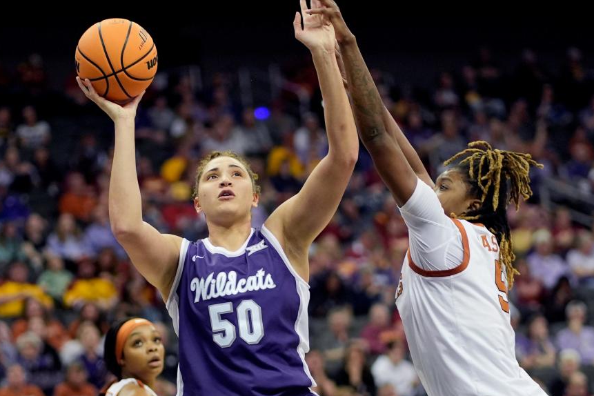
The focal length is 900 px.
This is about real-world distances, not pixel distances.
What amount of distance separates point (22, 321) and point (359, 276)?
13.6 ft

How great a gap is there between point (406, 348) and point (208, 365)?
281 inches

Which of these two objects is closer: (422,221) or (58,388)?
(422,221)

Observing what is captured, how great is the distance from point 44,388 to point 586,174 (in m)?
9.86

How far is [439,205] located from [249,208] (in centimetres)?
79

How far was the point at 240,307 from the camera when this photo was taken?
3.46m

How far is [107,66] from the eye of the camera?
12.2 feet

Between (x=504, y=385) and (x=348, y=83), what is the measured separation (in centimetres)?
135

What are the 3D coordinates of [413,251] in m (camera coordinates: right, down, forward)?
(0.47, 0.22, 3.68)

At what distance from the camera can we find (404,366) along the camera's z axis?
982 cm

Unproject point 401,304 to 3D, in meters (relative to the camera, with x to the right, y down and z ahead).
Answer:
(0.44, 0.44, 3.77)

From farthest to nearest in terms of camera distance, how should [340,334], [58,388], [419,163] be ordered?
[340,334]
[58,388]
[419,163]

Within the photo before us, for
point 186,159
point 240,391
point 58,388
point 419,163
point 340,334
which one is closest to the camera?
point 240,391

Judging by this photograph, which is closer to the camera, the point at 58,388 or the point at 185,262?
the point at 185,262

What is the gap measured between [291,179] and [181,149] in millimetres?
1708

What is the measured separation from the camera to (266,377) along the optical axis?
3.36 m

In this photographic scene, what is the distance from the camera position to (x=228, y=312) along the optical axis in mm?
3455

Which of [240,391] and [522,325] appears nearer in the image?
[240,391]

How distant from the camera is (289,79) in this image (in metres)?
16.6

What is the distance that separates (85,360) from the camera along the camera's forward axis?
8938 millimetres

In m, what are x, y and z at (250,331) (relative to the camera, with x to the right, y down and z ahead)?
(-0.18, 0.51, 3.43)

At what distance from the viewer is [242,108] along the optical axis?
15430mm

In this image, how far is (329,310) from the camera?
34.8 feet
